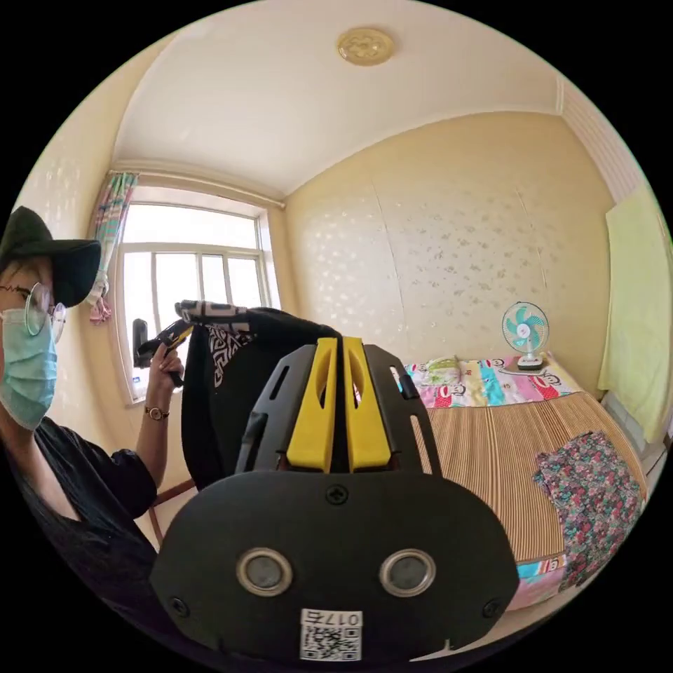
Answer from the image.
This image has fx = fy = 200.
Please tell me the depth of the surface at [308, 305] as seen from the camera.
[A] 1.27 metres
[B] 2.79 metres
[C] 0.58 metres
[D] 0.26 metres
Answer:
B
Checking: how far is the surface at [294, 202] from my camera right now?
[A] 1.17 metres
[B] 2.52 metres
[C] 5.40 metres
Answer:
B
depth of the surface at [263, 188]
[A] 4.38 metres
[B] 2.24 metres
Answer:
B
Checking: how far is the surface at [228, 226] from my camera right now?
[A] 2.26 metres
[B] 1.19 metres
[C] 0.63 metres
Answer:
A
